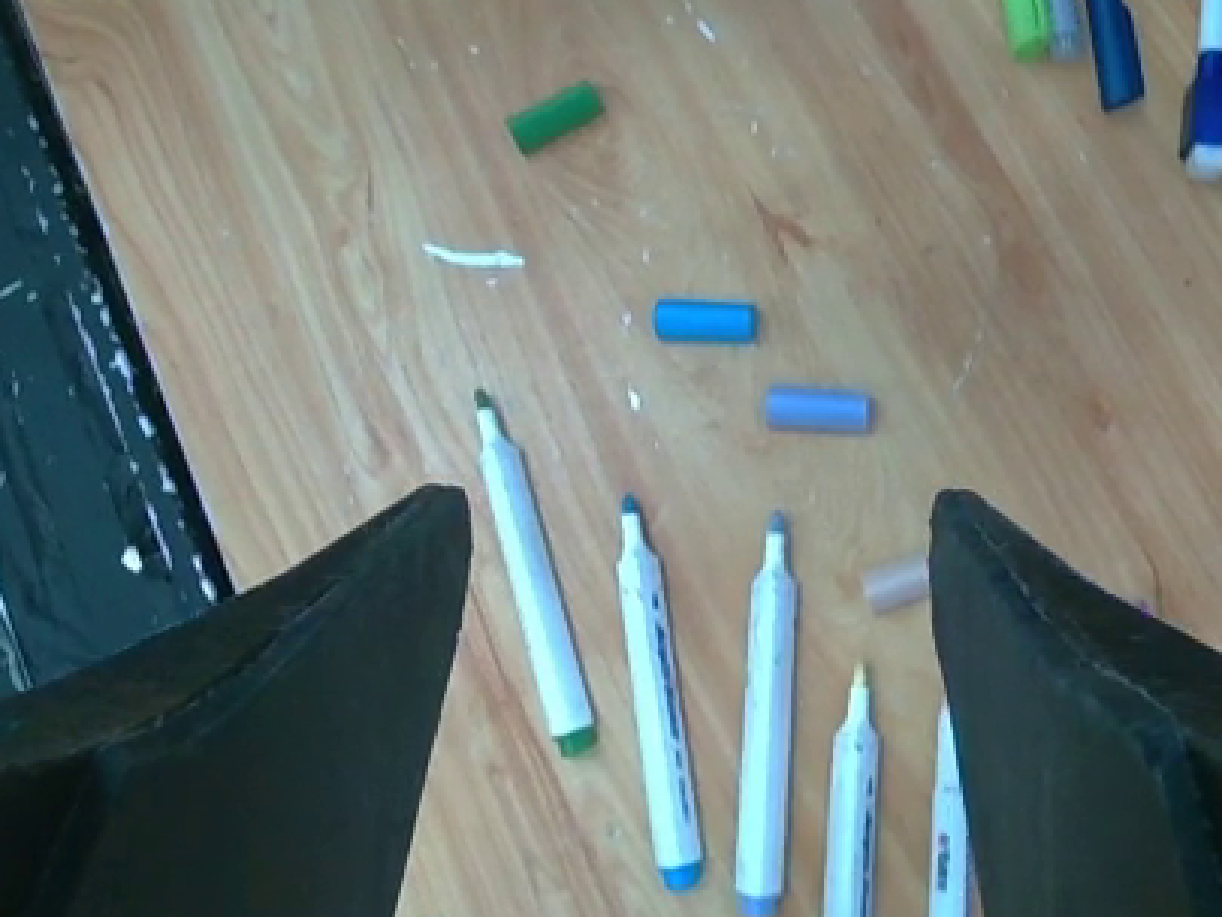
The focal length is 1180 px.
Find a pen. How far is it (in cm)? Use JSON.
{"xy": [508, 496], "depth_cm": 35.1}
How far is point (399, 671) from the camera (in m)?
0.12
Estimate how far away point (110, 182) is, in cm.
39.7
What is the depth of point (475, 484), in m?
0.36
